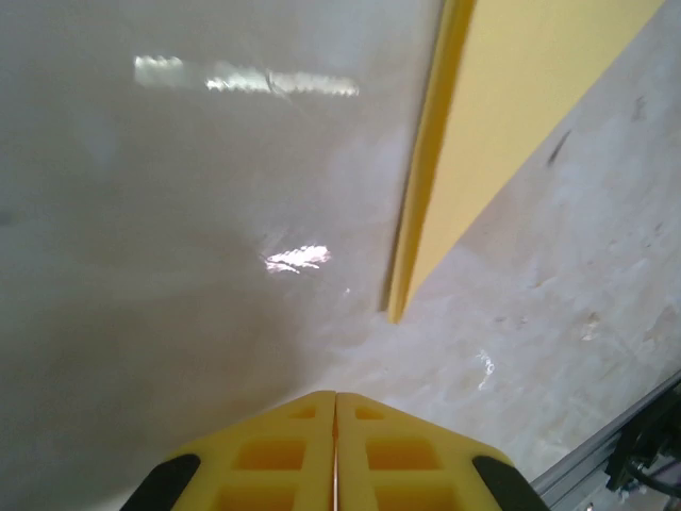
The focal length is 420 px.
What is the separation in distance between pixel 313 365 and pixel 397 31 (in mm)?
75

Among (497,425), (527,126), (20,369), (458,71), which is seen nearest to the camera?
(20,369)

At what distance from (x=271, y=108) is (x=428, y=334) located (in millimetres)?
80

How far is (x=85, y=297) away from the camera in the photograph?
67mm

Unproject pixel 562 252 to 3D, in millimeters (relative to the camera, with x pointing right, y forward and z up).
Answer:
(82, 149, 2)

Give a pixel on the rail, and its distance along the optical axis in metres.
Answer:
(582, 465), 0.286 metres

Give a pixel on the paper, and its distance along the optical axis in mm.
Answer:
(521, 128), 110 mm

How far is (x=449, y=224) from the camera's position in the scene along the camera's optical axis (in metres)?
0.11

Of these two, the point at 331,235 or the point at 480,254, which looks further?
the point at 480,254

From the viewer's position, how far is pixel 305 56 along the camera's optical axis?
71 mm

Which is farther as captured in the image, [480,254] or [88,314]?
[480,254]

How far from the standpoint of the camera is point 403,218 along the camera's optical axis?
0.10 metres

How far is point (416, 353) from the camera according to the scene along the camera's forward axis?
0.12 m

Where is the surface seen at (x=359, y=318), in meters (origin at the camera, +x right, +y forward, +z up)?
(0.006, 0.104, -0.015)

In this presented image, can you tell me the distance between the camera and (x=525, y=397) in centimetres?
18.1

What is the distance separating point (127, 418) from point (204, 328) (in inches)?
0.88

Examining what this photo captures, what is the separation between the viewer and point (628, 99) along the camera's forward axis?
13.6 cm

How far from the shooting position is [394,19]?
0.08m

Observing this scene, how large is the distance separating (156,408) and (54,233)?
4.0 centimetres
